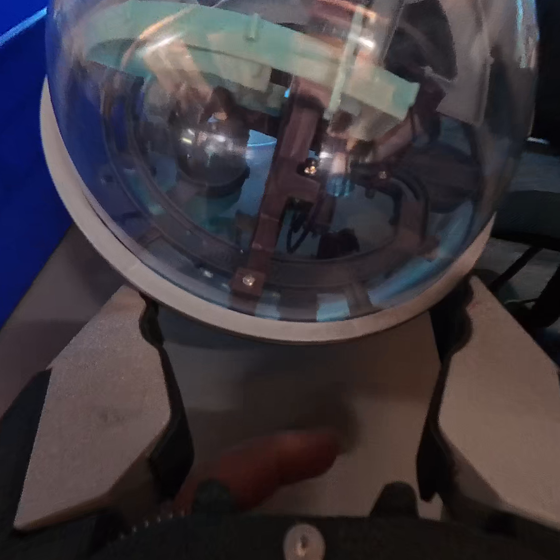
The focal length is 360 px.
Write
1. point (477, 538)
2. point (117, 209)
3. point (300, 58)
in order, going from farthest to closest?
point (117, 209) > point (300, 58) > point (477, 538)

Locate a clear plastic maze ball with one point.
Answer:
[291,93]

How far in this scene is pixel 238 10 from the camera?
81mm

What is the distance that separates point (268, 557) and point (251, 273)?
0.207 feet

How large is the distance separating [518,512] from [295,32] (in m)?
0.098

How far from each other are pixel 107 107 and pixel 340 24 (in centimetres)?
5.7

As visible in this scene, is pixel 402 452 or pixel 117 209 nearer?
pixel 117 209

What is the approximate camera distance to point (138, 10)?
0.084 metres

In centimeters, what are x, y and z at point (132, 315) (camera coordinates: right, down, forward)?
(-4.1, 1.0, 10.4)

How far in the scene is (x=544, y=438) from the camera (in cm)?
6.3

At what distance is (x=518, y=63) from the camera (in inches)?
3.52

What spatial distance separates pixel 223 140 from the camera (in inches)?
3.37

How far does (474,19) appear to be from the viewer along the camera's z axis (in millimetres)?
84

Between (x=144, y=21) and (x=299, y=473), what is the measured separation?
13.6 centimetres

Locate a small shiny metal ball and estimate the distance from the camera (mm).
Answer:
[311, 167], 85 mm

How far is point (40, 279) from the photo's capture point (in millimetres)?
209

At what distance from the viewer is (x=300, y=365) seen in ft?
0.617

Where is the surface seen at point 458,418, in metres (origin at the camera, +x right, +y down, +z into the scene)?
(0.036, 0.028, 0.069)

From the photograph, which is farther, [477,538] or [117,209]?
[117,209]
